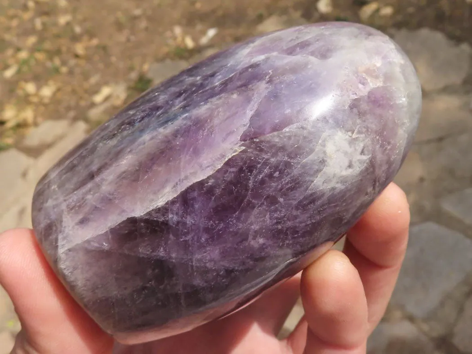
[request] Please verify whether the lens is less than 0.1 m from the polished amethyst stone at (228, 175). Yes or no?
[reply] No
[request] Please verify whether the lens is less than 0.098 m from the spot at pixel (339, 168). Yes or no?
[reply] No
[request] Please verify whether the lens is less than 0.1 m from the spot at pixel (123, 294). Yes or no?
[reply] No
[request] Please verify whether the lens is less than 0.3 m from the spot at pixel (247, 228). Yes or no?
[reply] Yes
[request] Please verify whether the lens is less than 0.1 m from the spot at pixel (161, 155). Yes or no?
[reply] No
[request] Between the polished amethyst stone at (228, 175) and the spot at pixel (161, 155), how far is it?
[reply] Approximately 0.8 in
